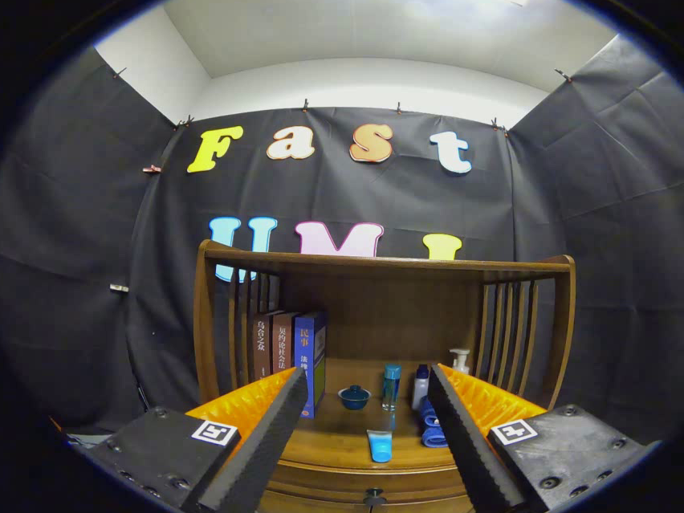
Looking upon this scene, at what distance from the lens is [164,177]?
1.124 metres

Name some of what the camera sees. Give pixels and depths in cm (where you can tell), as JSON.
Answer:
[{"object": "clear blue bottle", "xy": [392, 385]}, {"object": "rolled blue towel", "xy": [430, 421], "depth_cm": 35.5}, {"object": "slatted side rail", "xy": [242, 318], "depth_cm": 46.9}, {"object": "white pump dispenser", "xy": [462, 359], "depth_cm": 50.2}, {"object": "square black-and-white marker tag", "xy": [214, 432], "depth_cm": 6.0}, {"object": "blue tube", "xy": [380, 445], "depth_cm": 33.5}]

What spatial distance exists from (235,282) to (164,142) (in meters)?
1.407

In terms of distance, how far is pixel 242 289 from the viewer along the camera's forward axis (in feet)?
1.567

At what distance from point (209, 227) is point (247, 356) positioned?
0.805m

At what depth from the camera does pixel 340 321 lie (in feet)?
2.103

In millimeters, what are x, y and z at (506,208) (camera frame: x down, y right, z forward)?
(-264, 747, 1022)

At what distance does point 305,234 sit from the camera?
104.6 centimetres

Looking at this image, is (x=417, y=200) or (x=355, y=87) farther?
(x=355, y=87)

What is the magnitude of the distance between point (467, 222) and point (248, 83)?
178.3 centimetres

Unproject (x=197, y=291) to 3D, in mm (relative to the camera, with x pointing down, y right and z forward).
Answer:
(54, -208, 332)

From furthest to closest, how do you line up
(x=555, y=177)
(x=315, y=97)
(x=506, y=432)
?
1. (x=315, y=97)
2. (x=555, y=177)
3. (x=506, y=432)

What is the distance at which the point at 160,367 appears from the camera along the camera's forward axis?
37.13 inches

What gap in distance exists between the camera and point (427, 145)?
111.7cm

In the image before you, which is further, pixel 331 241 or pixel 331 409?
pixel 331 241

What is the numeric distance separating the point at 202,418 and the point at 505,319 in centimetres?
56.2

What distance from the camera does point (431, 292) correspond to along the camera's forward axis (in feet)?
2.047

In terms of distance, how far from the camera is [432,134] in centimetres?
113.3
